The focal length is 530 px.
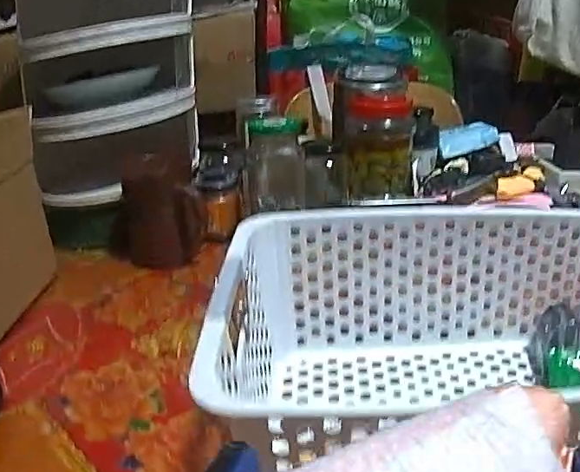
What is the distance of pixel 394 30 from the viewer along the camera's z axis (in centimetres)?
111.4

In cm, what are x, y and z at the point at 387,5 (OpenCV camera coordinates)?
(19.0, -51.0, 108.6)

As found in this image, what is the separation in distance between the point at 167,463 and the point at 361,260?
204mm

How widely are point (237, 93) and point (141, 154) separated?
47.0cm

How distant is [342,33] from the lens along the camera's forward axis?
1.091m

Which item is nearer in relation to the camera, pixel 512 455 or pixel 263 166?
pixel 512 455

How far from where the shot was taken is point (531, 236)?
0.380 m

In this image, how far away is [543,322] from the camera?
1.244ft

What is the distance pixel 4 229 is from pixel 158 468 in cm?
30.8

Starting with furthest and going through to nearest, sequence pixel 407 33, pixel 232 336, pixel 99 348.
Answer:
pixel 407 33 → pixel 99 348 → pixel 232 336

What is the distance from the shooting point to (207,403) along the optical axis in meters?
0.208

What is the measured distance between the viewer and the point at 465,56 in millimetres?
1196

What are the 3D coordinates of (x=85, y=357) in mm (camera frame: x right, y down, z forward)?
(-191, 102, 455)

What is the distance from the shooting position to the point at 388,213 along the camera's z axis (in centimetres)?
38.5

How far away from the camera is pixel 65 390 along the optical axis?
1.351 ft

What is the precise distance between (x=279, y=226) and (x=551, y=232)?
20.9cm

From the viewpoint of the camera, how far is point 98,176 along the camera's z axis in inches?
25.30

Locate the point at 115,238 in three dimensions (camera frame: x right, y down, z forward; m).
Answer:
(-0.224, -0.002, 0.660)

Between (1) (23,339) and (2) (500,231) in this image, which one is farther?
(1) (23,339)

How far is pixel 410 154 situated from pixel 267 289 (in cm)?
39.6

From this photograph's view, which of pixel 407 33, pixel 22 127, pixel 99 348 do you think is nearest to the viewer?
pixel 99 348

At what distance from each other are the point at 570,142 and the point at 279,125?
47.0 cm
